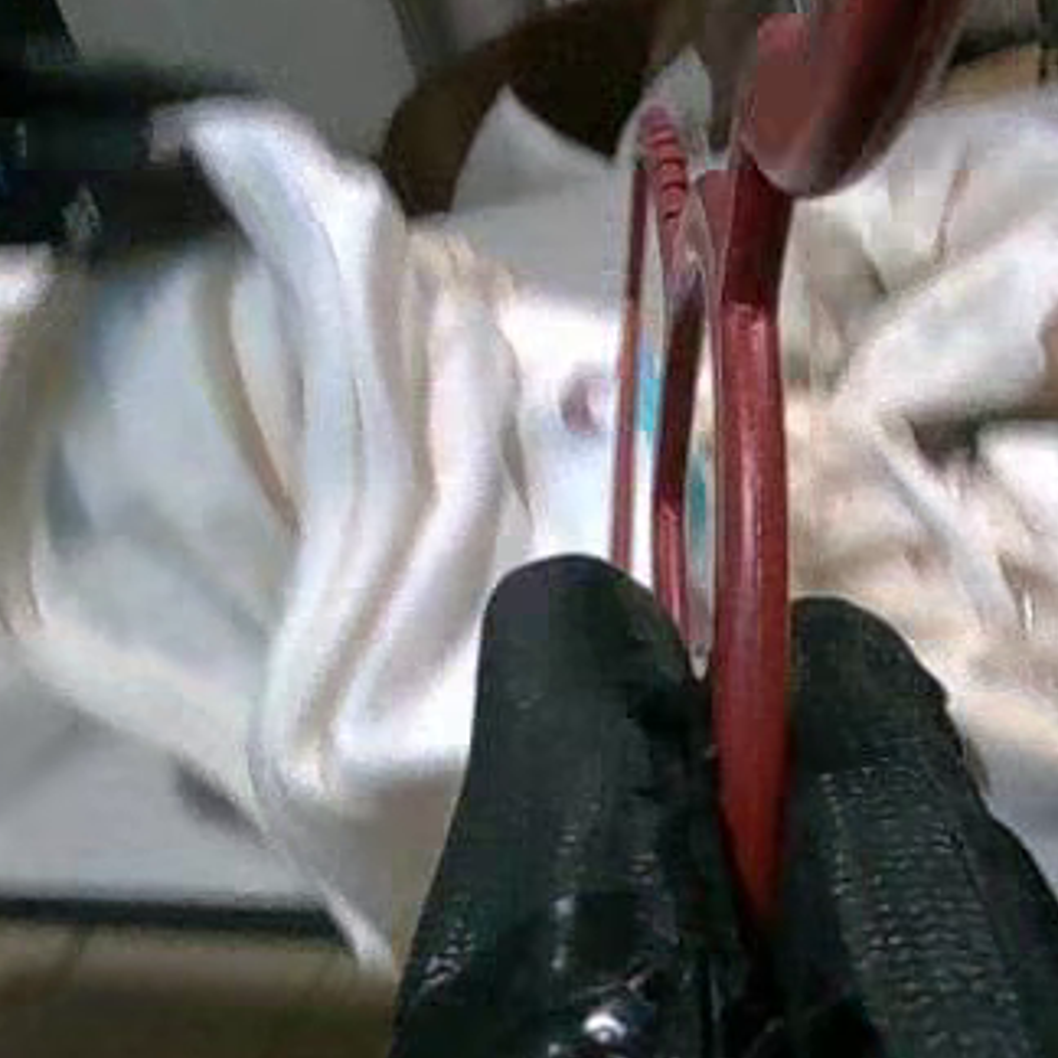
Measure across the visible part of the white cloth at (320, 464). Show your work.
True span: about 13.9 cm
Endpoints: (153, 738), (457, 243)
Span in the image = sqrt((457 - 153)^2 + (738 - 243)^2) = 581 px
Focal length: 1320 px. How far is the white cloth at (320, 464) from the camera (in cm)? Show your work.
Distance = focal length * true span / span in the image = 1320 * 13.9 / 581 = 31.6 cm
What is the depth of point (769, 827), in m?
0.068
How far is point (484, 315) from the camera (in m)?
0.304
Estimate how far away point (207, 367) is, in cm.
28.8
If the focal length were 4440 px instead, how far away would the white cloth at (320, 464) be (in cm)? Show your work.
Distance = focal length * true span / span in the image = 4440 * 13.9 / 581 = 106.2 cm
